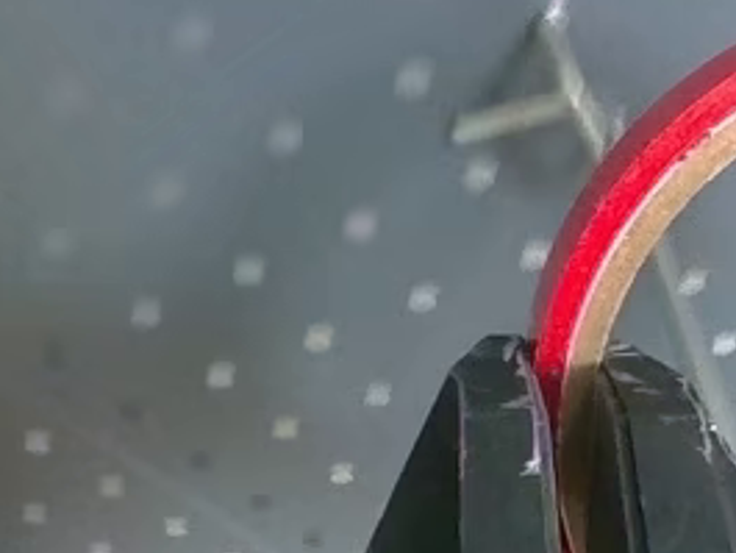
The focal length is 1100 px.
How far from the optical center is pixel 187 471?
25.6 cm

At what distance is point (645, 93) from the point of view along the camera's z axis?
0.598ft

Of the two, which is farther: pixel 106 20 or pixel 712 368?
pixel 712 368

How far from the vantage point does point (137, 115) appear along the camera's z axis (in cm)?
18.1

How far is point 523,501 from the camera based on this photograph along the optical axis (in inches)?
3.69

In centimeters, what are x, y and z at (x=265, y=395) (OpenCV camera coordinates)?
(-2.2, 2.5, 23.7)

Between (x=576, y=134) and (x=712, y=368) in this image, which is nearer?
(x=576, y=134)

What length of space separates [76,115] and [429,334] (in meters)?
0.083

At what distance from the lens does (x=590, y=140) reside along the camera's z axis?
7.39 inches

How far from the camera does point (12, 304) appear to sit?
0.212m

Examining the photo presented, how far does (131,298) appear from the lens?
21.2 cm

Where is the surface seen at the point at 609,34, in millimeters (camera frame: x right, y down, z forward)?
(39, -39, 174)

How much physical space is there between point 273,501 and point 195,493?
0.061 feet

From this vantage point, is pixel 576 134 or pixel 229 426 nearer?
pixel 576 134

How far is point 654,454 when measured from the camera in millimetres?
99

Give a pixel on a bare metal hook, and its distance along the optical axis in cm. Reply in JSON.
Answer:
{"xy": [537, 98], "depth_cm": 18.2}

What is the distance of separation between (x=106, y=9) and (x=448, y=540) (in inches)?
4.21

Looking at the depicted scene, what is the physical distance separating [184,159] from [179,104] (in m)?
0.012

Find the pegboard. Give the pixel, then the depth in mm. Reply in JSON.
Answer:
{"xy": [151, 151], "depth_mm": 186}
